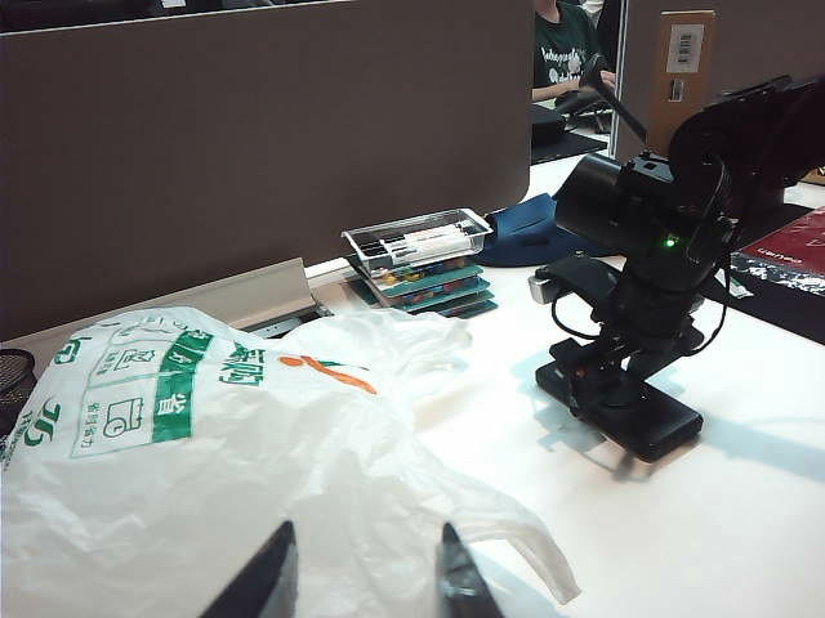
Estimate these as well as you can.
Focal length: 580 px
From the hand's current position, the bag at (232,451) is to the left.
The approach-axis offset between the TCP and the bag at (232,451) is 188 mm.
